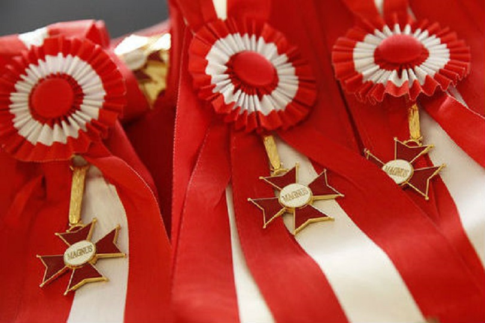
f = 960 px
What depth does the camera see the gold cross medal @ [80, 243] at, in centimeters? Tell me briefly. The gold cross medal @ [80, 243] sits 51.7 centimeters from the camera.
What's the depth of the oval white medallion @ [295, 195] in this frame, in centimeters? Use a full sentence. Seen from the camera, the oval white medallion @ [295, 195] lies at a depth of 51.3 centimeters.
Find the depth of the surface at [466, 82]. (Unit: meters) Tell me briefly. The depth of the surface at [466, 82] is 0.548 meters.
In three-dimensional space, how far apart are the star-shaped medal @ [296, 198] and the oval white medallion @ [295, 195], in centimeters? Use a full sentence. Taking depth into account, the star-shaped medal @ [296, 198] and the oval white medallion @ [295, 195] are 0.2 centimeters apart.
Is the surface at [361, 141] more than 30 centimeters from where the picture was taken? yes
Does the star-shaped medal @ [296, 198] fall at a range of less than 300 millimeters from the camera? no
